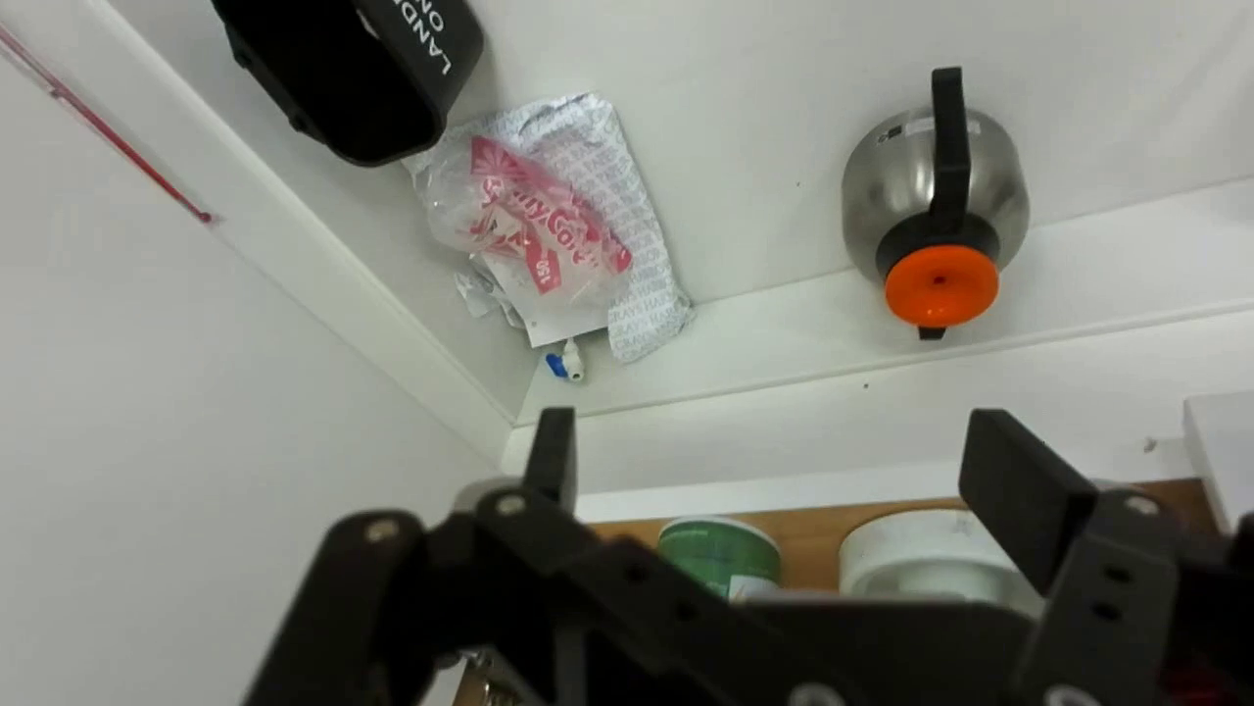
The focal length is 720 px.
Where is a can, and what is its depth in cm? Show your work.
Pixel: (725, 552)
Endpoints: (665, 525), (778, 582)
Apparent size = √((778 − 665)² + (582 − 525)²) = 127 px
Real size ≈ 6.4 cm
Distance from the camera = focal length × real size ÷ apparent size = 720 × 6.4 ÷ 127 = 36.3 cm
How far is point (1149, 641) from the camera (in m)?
0.080
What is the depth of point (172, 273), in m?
0.610
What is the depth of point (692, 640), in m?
0.080
